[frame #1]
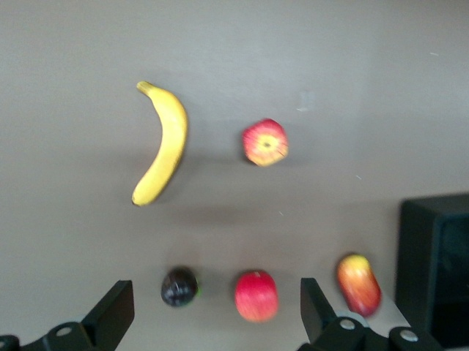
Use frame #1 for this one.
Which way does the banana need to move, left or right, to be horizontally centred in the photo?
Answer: Right
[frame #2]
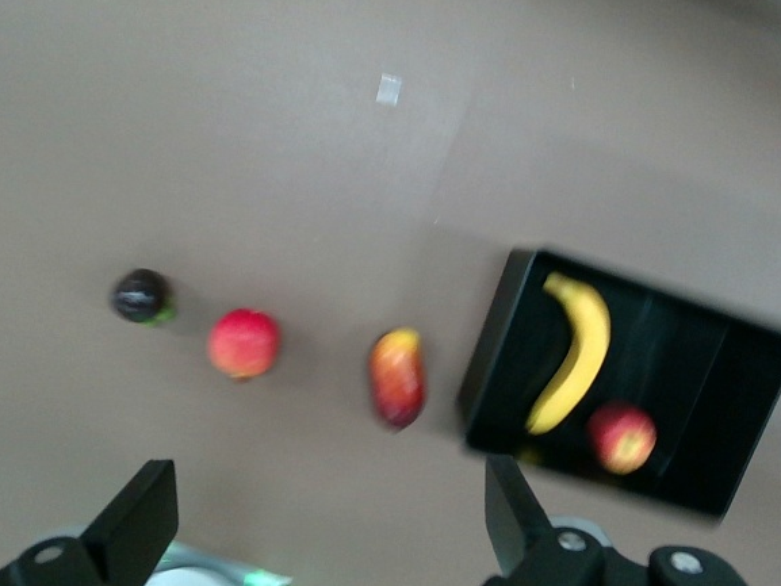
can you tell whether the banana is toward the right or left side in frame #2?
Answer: Right
